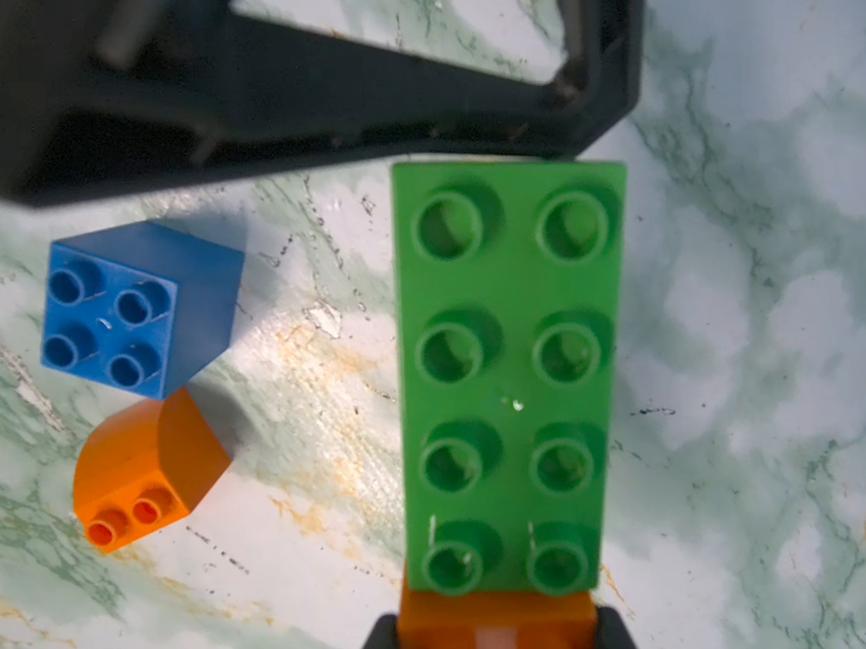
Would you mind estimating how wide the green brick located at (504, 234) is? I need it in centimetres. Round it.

3

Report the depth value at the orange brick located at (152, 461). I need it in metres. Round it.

0.16

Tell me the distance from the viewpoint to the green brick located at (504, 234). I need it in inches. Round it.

3

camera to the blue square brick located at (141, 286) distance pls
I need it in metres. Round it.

0.13

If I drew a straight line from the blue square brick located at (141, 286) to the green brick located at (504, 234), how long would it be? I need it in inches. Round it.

4

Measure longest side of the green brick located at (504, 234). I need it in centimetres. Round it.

6

